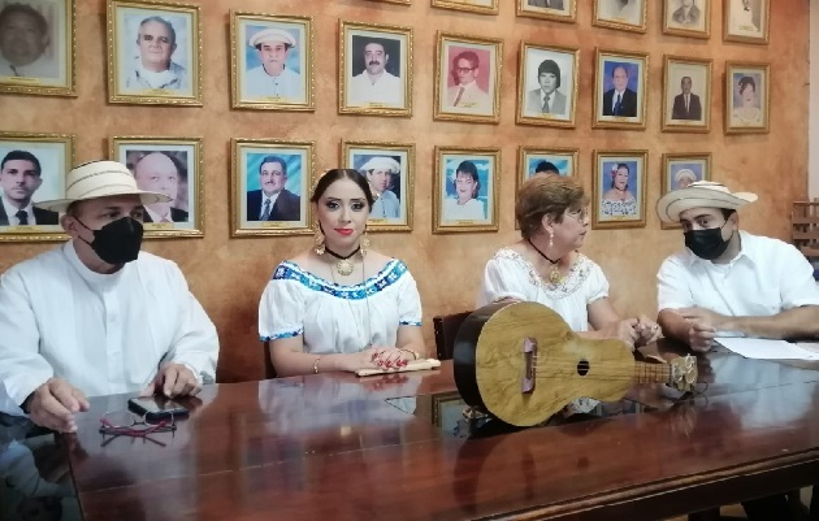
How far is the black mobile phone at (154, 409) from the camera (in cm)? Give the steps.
Opposite edges: (128, 408), (187, 408)
Real size across the line of sight ≈ 15.6 cm
Apparent size = 187 − 128 = 59 px
Focal length ≈ 810 px
Distance from the camera = focal length × real size / apparent size = 810 × 15.6 / 59 = 214.2 cm
